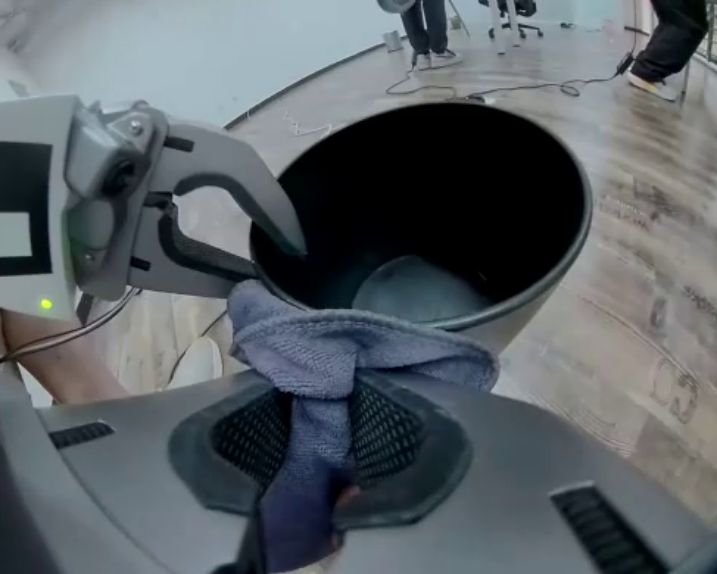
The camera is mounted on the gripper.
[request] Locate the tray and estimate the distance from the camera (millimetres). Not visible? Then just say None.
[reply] None
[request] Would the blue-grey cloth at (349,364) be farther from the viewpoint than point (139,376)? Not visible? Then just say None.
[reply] no
